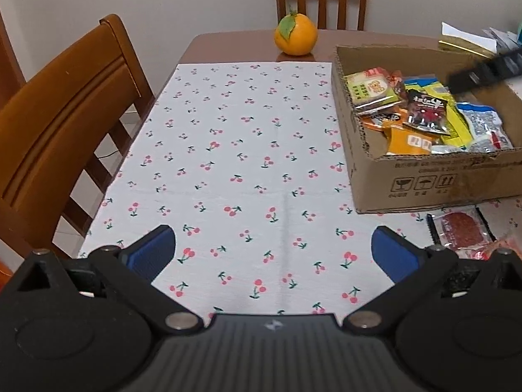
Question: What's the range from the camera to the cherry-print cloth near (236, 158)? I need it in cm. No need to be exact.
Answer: 36 cm

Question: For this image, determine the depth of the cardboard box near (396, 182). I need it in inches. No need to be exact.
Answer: 10 in

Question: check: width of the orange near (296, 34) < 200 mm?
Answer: yes

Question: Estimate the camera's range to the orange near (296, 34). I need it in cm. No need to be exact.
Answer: 52 cm

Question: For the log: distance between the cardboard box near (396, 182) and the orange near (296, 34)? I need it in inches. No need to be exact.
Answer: 14 in

